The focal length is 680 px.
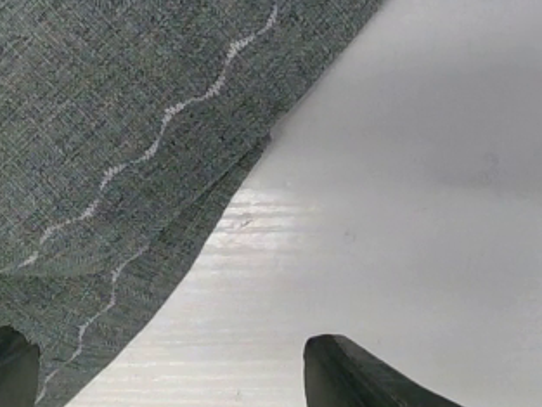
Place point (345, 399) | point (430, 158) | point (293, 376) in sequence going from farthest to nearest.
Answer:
1. point (293, 376)
2. point (430, 158)
3. point (345, 399)

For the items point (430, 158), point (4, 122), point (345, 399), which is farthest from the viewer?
point (430, 158)

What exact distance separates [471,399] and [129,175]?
13.1 cm

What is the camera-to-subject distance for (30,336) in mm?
207

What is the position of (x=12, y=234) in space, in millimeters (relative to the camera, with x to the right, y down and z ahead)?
(-71, 8, 180)

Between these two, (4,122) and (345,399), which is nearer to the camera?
(345,399)

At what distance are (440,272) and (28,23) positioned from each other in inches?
5.31

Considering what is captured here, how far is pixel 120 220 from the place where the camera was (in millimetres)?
186

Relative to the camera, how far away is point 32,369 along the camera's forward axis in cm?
14.0

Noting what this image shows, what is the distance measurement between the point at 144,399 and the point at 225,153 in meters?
0.098

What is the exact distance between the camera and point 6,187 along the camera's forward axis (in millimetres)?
177

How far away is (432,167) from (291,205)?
40 millimetres

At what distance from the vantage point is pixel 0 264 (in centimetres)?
18.4

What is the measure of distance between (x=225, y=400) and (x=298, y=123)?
0.323ft

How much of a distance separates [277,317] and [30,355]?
0.308ft

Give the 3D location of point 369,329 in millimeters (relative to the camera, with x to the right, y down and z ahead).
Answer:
(30, 40, 217)

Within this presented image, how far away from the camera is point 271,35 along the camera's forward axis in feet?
0.591

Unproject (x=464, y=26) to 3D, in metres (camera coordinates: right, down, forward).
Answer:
(0.049, -0.045, 0.185)

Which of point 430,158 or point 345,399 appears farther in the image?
point 430,158

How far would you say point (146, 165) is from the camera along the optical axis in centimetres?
18.3

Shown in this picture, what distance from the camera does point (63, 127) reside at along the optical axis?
17.7cm

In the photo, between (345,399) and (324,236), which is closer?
(345,399)

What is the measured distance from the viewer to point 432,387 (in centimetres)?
22.3
